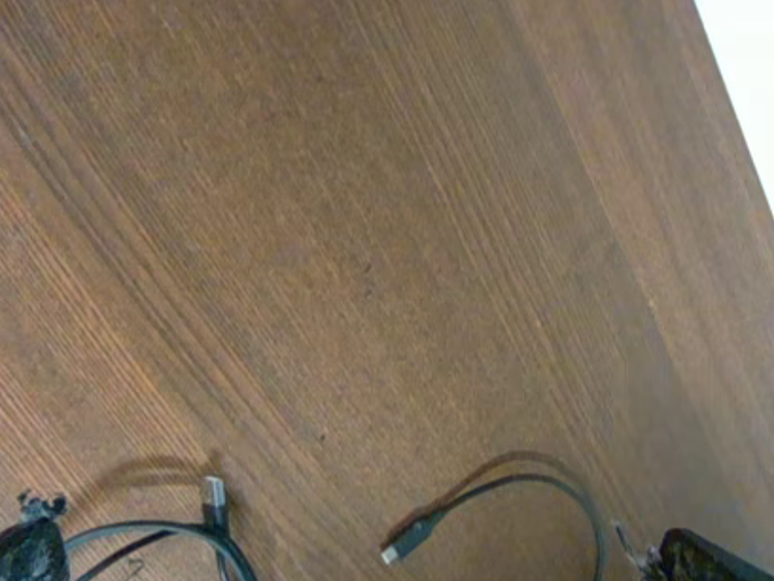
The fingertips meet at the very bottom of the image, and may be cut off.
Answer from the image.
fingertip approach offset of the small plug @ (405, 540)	18 cm.
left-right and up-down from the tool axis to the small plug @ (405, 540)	Right 2 cm and down 18 cm.
